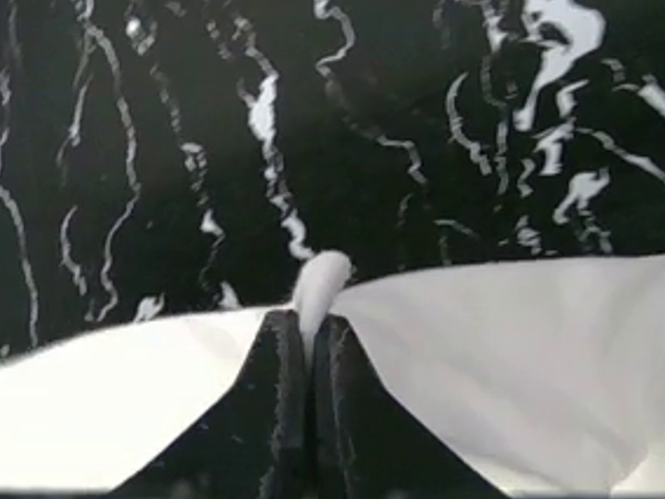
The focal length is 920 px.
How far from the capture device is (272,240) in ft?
1.23

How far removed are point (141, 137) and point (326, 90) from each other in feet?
0.30

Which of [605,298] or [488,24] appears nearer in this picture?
[605,298]

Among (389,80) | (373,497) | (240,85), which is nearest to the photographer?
(373,497)

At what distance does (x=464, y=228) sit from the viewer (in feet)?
1.12

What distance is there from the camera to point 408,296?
334mm

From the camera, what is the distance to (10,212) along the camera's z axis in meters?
0.44

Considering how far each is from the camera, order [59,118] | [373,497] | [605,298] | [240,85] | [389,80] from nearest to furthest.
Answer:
[373,497] → [605,298] → [389,80] → [240,85] → [59,118]

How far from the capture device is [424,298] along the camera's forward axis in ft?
1.09

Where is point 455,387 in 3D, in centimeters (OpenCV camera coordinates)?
(4.1, 4.6, 30.9)

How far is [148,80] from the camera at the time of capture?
0.41 metres

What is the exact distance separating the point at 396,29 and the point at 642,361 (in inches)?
6.23

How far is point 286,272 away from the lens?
371mm

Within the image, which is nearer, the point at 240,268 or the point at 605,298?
the point at 605,298

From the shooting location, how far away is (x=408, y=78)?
1.177 ft

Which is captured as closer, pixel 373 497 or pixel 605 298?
pixel 373 497

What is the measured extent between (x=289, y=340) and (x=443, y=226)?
0.22 m

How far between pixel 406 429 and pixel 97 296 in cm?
33.1

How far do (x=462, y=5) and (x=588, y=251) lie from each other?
4.22 inches

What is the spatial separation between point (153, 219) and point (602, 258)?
7.54 inches

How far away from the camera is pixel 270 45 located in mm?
386

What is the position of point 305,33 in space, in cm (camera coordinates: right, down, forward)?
(-1.1, -9.0, 38.0)

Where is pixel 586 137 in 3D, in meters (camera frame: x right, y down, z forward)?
(0.090, -0.040, 0.327)
